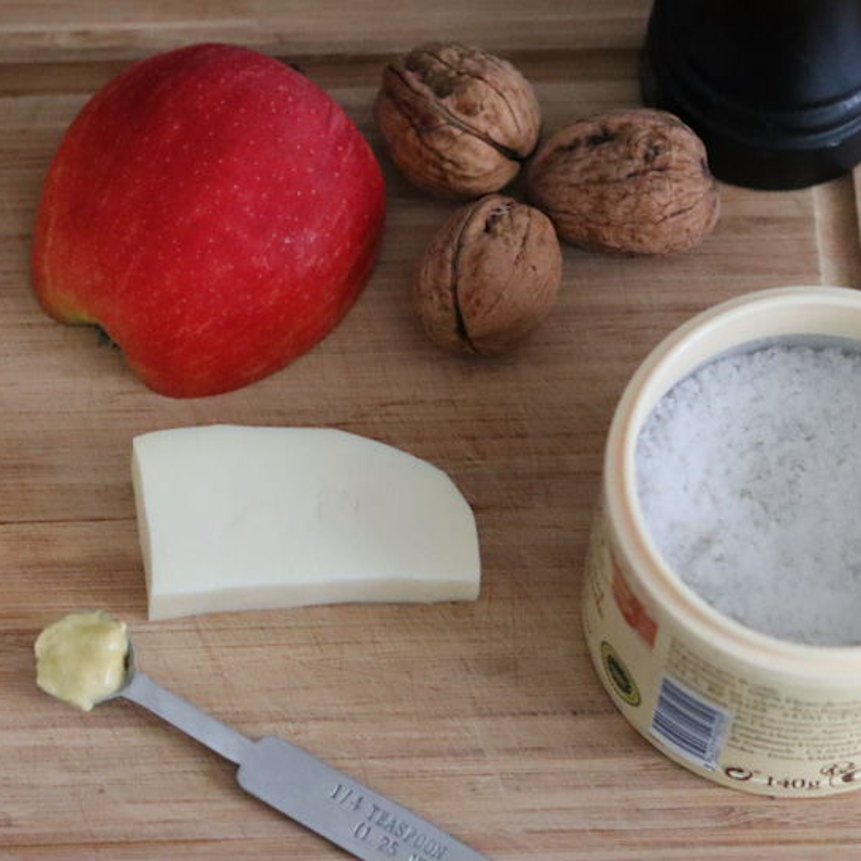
Straight-line distance, the walnut at pixel (625, 182) to the red apple at pixel (209, 219) in centimetres? Roughly is fine. Don't use digits. -> Eight centimetres.
What depth would a depth sensor at the camera report for the wedge of cheese at pixel (295, 521) in centimetres? Roughly is fine. Don't use digits. -> Fifty-seven centimetres.
please estimate depth for the red apple at pixel (209, 219)
Answer in centimetres. Roughly is fine. Don't use digits. -> Fifty-eight centimetres.
Distance, the surface at (279, 341) to the wedge of cheese at pixel (295, 521) in centimetres? Roughly is fine. Don't use digits. -> Four centimetres.
Is the surface at (485, 657) in excess of 140 centimetres from the lens? -> No.
How far does the walnut at pixel (625, 182) lie from the point of view of this shot in centimetres? Roughly is fine. Don't use digits. -> Fifty-eight centimetres.
Give the depth of the surface at (279, 341) relative to the camera. Answer in centimetres. Roughly is fine. Don't use digits. -> Fifty-nine centimetres.
Work out how far the surface at (32, 673) is from the camera's viewpoint. Answer in centimetres. Roughly is fine. Don't use digits. -> Fifty-seven centimetres.
